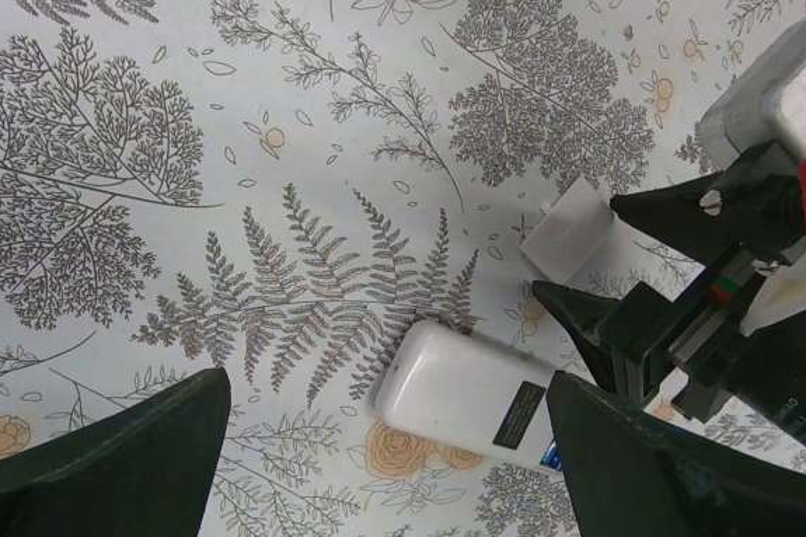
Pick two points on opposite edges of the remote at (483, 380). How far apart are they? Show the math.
Actual span ≈ 5.7 cm
Endpoints: (463, 449), (496, 341)
Apparent span = sqrt((496 - 463)^2 + (449 - 341)^2) = 113 px
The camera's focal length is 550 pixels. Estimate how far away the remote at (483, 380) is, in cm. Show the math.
Depth = focal length * actual span / apparent span = 550 * 5.7 / 113 = 27.7 cm
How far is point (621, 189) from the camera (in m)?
0.29
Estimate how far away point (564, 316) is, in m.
0.26
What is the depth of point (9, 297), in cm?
20.3
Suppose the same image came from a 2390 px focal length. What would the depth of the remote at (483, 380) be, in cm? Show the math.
Depth = focal length * actual span / apparent span = 2390 * 5.7 / 113 = 120.6 cm
